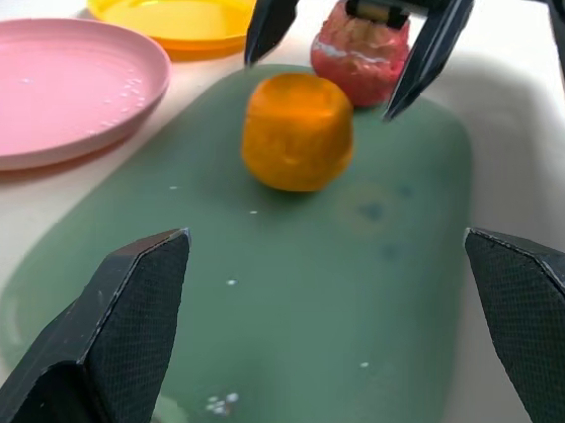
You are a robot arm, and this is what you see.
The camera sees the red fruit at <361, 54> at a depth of twenty-eight centimetres.
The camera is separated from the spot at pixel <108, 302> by six centimetres.
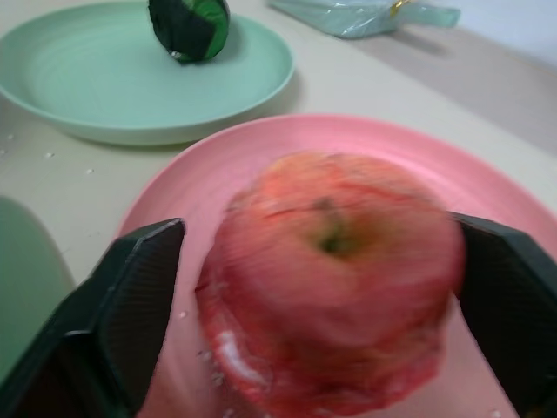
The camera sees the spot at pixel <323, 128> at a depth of twenty-one centimetres.
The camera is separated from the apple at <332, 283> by seven centimetres.
